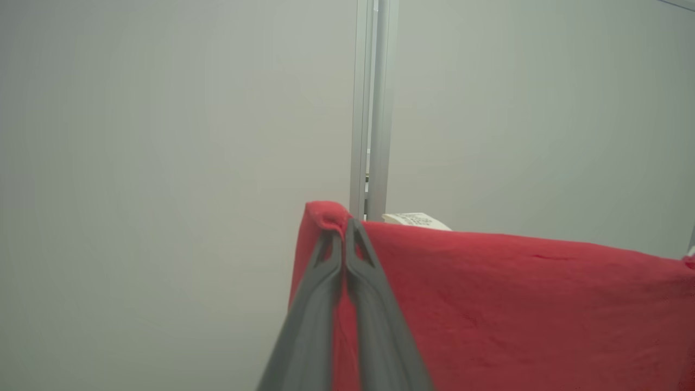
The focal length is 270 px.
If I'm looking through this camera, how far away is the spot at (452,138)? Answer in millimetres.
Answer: about 559 mm
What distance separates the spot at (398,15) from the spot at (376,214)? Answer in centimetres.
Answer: about 37.9 cm
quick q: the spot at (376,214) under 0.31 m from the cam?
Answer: no
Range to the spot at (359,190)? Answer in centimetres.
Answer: about 52.9 cm
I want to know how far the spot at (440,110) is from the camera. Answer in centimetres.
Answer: about 54.1 cm
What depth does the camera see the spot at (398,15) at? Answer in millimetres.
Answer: about 482 mm
